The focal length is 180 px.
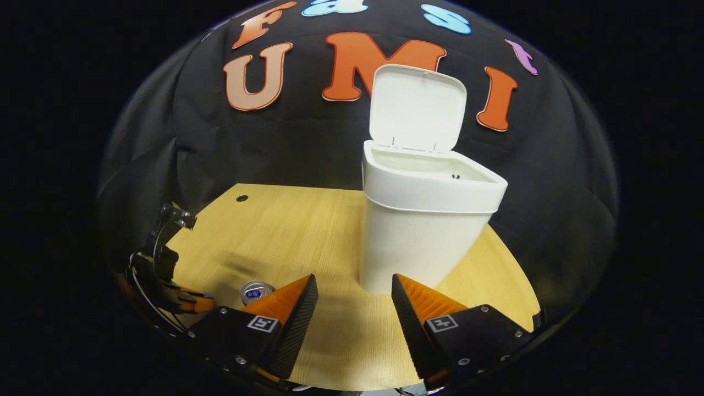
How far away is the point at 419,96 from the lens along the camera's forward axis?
0.253m

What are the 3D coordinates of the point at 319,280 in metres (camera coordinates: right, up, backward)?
(-0.076, -0.201, -0.360)

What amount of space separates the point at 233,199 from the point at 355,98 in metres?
0.631

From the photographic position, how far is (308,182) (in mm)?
674

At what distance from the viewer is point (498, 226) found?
625 mm

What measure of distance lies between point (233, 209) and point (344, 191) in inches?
17.69

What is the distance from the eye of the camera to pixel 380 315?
0.283 meters

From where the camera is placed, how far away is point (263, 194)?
656 millimetres

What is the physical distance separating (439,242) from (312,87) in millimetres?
550

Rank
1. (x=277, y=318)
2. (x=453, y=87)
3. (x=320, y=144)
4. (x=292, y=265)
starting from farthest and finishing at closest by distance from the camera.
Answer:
1. (x=320, y=144)
2. (x=292, y=265)
3. (x=453, y=87)
4. (x=277, y=318)

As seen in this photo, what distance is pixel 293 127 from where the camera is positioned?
0.517 metres

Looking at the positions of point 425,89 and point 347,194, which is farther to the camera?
point 347,194

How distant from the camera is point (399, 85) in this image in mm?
244

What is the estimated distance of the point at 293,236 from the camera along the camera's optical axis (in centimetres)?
47.5

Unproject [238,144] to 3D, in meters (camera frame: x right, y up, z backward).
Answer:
(-0.478, 0.273, -0.583)

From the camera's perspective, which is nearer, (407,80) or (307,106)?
(407,80)

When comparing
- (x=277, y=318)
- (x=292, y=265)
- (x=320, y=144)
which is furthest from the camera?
(x=320, y=144)

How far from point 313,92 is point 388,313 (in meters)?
0.673

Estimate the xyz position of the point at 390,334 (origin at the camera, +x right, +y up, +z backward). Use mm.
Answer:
(71, -286, -242)

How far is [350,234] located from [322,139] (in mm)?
351

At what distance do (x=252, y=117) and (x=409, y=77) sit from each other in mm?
546

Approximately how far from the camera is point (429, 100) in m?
0.255

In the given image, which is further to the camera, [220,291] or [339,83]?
[339,83]
